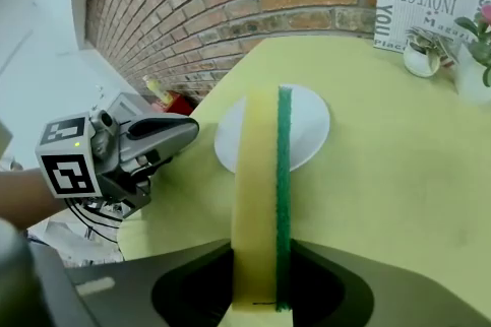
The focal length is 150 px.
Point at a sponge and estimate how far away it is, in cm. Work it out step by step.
Pixel: (260, 232)
Opposite edges: (235, 198), (289, 199)
Span in pixels = sqrt((289 - 235)**2 + (199 - 198)**2) = 54 px
True span ~ 3.4 cm
Distance from the camera = focal length * true span / span in pixels = 150 * 3.4 / 54 = 9.4 cm
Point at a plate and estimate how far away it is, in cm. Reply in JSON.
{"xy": [310, 115], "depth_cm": 18.4}
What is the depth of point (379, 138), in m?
0.150
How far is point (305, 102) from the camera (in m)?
0.194
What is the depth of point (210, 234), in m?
0.162
